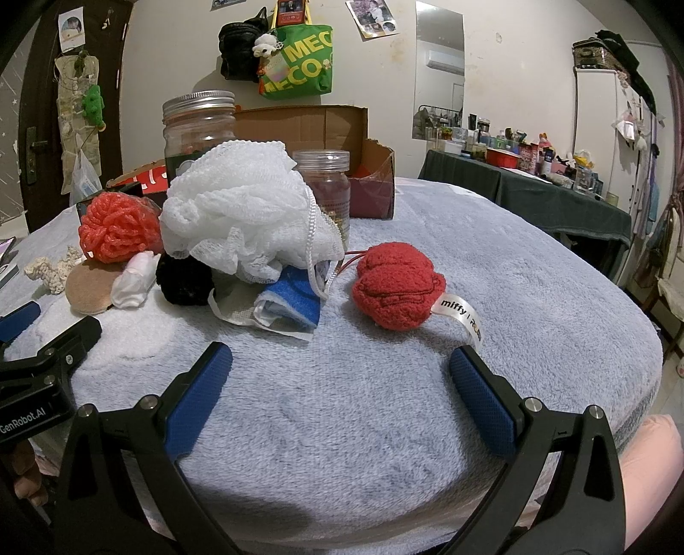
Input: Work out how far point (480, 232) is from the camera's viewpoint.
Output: Roughly 10.1 in from the viewpoint.
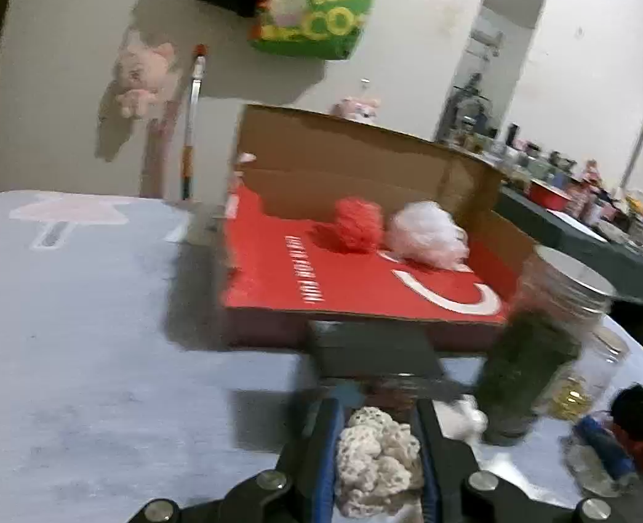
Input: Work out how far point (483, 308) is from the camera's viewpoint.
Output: Roughly 14.9 in from the viewpoint.
